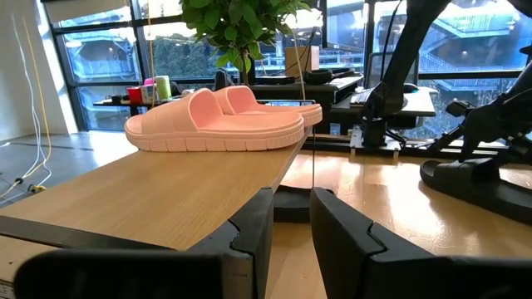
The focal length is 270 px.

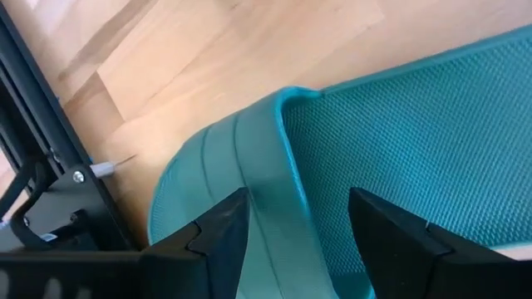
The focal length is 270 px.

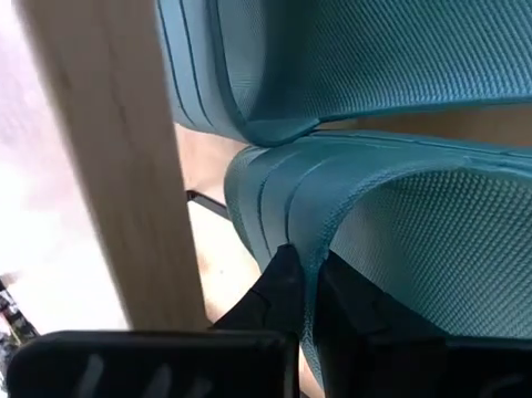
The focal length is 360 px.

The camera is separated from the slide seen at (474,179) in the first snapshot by 1.6 ft.
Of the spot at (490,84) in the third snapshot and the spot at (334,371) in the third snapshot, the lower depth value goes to the spot at (334,371) in the third snapshot.
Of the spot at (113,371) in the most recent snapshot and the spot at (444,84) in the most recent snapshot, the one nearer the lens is the spot at (113,371) in the most recent snapshot.
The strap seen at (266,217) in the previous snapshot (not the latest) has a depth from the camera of 0.3 ft.
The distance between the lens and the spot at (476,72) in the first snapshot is 8.6 ft.
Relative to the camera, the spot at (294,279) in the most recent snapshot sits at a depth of 0.3 ft.
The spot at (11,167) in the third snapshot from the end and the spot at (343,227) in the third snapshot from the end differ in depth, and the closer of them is the spot at (343,227) in the third snapshot from the end.
